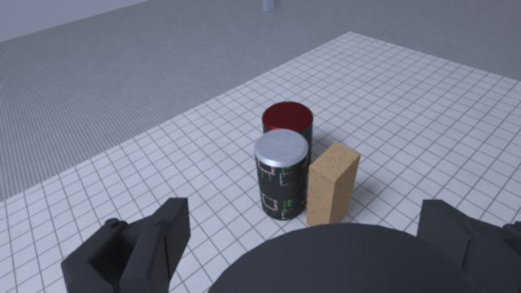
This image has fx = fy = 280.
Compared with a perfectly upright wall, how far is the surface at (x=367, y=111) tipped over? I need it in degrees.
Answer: 90 degrees
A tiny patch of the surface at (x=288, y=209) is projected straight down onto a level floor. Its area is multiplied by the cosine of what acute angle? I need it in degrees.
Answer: 90 degrees
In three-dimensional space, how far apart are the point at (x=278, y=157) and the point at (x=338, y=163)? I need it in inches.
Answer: 2.7 inches
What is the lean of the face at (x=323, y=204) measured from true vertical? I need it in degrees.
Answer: 0 degrees
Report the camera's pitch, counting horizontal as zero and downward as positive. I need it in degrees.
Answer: 43 degrees
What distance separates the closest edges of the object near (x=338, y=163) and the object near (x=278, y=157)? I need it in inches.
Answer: 0.5 inches
